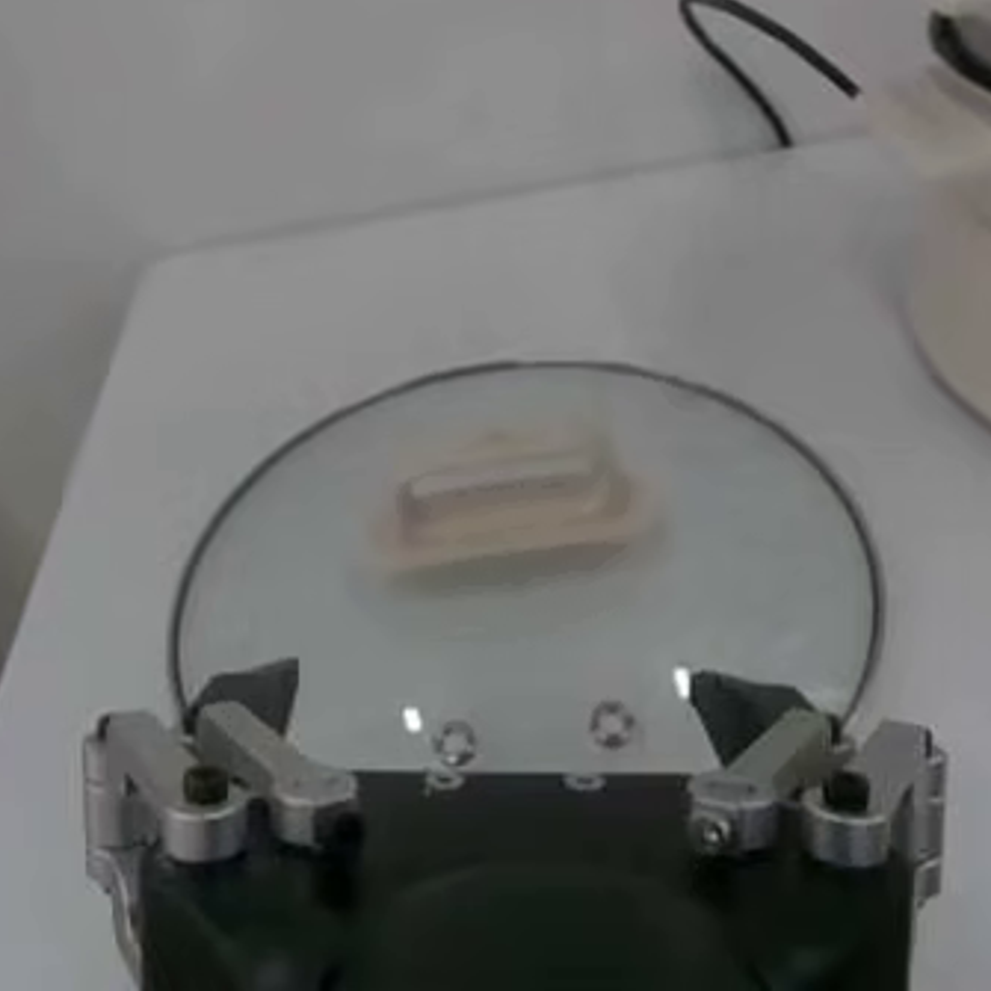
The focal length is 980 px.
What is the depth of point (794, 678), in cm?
34.4
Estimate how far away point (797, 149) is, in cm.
67.5
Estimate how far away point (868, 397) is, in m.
0.459
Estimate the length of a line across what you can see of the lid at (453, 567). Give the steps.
Physical span ≈ 28.4 cm
Endpoints: (187, 567), (874, 567)
Apparent span = 874 - 187 = 687 px
